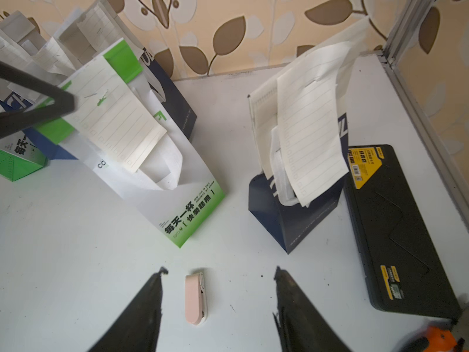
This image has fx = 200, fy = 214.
Query: How far ahead of the fingertips is the black case seen at (393, 240), measured along the gripper's pointing direction (cm)?
Result: 15.6 centimetres
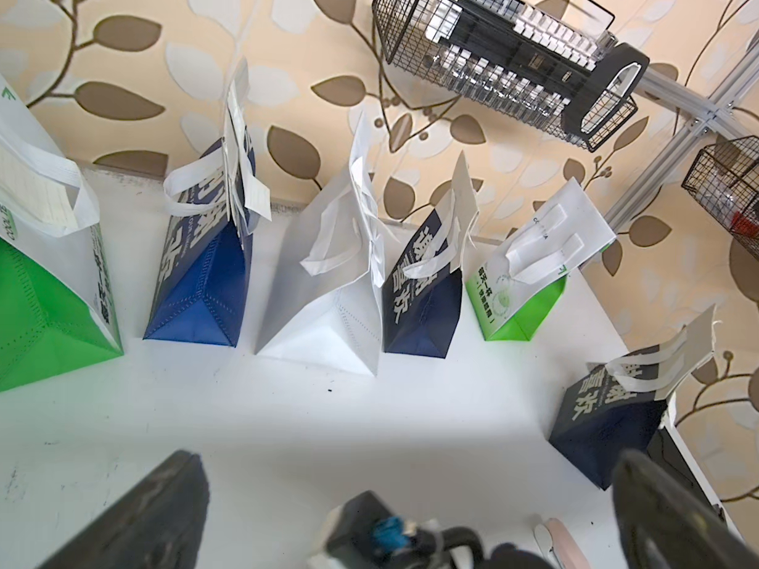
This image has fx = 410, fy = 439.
Query: How far ahead of the fingertips is the navy bag seen at (424, 285), measured along the gripper's pointing direction (cm)?
Result: 39.8 centimetres
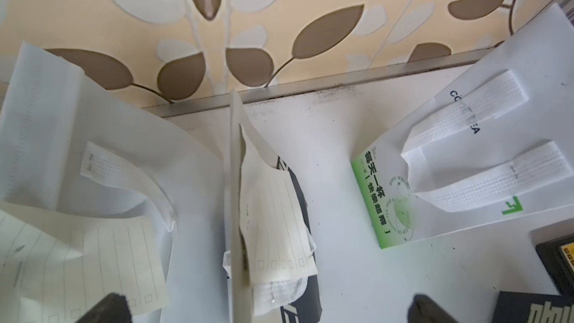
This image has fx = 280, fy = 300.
Query: How far ahead of the fingertips is the lined receipt seen at (45, 263), measured along the gripper's pointing direction (cm)?
Result: 5.8 centimetres
